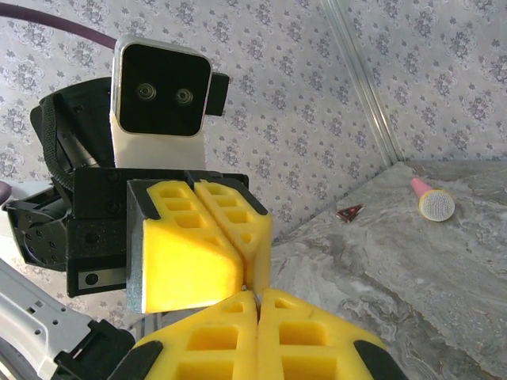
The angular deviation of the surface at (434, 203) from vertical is 23°.
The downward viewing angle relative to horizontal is 14°.
